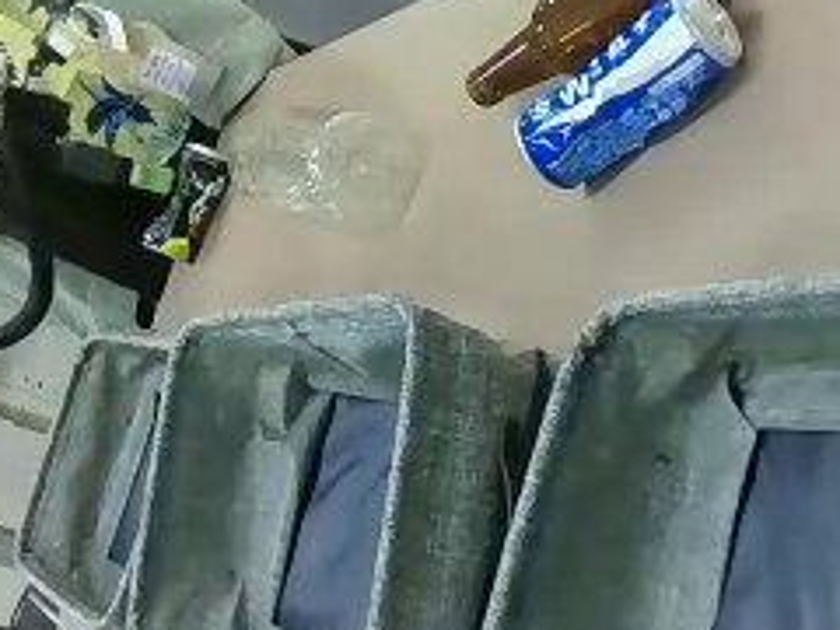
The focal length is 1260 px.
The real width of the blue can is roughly 0.053 m.
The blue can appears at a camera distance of 0.613 m.
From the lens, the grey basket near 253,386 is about 0.830 m away.
